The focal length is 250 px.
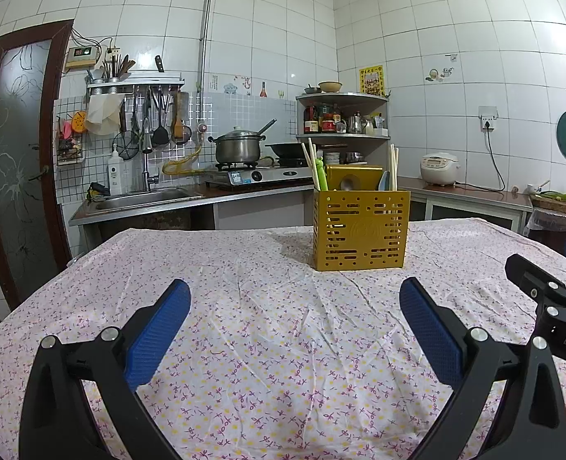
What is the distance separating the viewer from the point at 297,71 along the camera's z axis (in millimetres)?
1793

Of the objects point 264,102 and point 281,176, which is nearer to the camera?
point 281,176

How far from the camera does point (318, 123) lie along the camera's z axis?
6.120 ft

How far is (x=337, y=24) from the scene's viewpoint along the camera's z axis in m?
1.877

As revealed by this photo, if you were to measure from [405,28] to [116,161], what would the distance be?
2.292 m

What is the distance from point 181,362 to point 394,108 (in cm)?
210.3

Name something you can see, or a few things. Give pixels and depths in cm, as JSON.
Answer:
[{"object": "wall tiles", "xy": [459, 50], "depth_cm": 113.9}, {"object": "yellow utensil caddy", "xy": [362, 230], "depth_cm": 38.3}, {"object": "floral tablecloth", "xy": [277, 343], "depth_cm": 24.3}, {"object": "white tablecloth", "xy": [252, 360], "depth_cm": 22.1}]

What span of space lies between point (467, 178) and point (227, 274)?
174.2 centimetres

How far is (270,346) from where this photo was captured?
0.239 metres

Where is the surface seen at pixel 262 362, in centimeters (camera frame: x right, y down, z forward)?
(-2.0, 12.5, 21.6)

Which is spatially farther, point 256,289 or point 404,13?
point 404,13

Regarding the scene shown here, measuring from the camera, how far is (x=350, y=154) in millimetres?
2000

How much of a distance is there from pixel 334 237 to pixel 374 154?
1.840 metres

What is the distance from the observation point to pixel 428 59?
135.8cm

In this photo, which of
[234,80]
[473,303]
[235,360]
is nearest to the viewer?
[235,360]

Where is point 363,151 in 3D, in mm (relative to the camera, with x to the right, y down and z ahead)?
(689, -665, 2036)

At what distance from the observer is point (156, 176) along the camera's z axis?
1.263m

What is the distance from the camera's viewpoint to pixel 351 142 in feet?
6.787
